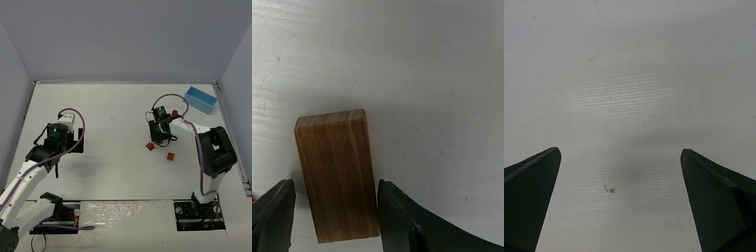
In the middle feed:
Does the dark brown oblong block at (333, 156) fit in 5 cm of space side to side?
yes
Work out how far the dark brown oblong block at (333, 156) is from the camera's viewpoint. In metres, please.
approximately 0.131 m
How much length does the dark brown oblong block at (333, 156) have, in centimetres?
approximately 5.9 cm
